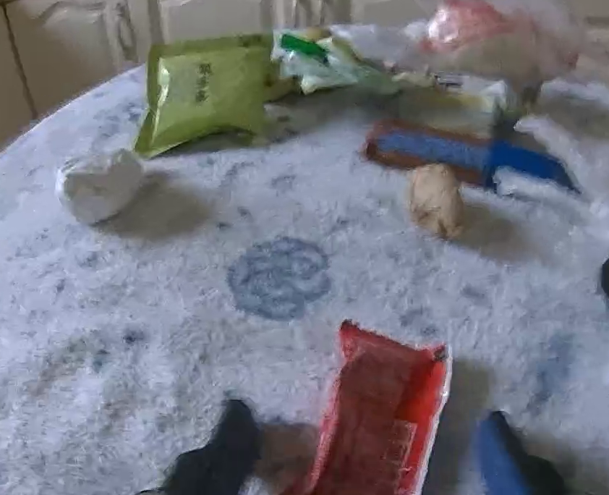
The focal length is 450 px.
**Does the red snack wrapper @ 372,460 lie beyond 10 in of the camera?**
No

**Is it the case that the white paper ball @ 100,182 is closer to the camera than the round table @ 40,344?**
No

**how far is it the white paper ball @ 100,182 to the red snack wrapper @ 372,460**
Estimated: 17.5 cm.

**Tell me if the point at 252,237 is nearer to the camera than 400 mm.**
Yes

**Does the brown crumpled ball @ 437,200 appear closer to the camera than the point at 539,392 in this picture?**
No

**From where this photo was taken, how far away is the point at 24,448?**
About 13.0 cm from the camera.

